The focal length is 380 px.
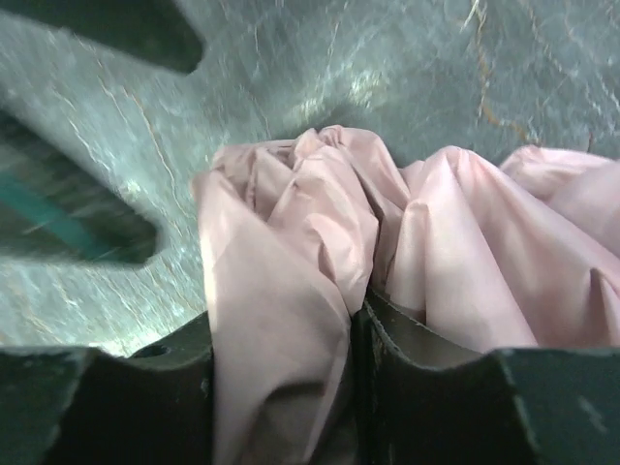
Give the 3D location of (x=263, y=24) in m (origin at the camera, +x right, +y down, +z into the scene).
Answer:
(-0.016, -0.078, 0.140)

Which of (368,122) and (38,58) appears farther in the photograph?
(38,58)

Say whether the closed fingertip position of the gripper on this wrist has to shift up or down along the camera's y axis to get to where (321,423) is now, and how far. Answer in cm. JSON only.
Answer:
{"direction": "down", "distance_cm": 2.3}

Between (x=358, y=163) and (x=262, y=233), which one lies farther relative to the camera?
(x=358, y=163)

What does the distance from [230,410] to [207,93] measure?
0.120 meters

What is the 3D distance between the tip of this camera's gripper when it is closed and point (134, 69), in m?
0.113

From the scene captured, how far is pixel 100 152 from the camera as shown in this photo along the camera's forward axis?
0.172 m

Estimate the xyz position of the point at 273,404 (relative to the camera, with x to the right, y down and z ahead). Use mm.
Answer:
(-7, 34, 75)

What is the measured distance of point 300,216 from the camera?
91mm

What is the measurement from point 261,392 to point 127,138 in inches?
5.44

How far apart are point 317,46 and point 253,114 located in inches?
1.36

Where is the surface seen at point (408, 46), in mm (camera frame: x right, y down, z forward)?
(34, -63, 127)

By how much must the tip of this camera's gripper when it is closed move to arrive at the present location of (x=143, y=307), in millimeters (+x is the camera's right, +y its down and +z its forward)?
(-77, 18, 31)

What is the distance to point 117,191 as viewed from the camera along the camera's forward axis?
17.3 cm

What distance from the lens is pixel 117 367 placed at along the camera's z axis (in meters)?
0.041

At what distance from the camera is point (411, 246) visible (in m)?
0.088

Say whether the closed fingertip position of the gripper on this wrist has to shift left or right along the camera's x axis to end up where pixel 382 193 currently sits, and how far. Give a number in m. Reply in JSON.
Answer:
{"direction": "right", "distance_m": 0.023}

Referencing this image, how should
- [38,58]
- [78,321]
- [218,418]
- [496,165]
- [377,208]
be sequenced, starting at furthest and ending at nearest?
[78,321]
[38,58]
[496,165]
[377,208]
[218,418]

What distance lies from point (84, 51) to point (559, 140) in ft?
0.624

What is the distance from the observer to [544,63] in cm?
11.6

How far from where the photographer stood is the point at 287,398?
0.253 ft

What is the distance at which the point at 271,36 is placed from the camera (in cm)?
14.0

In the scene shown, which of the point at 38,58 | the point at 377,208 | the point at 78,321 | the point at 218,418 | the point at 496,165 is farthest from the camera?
the point at 78,321

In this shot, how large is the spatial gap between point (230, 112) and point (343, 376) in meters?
0.110

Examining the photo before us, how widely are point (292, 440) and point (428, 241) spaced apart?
5.1 cm

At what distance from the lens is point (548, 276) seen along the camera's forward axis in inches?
3.34

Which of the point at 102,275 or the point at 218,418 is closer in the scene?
the point at 218,418
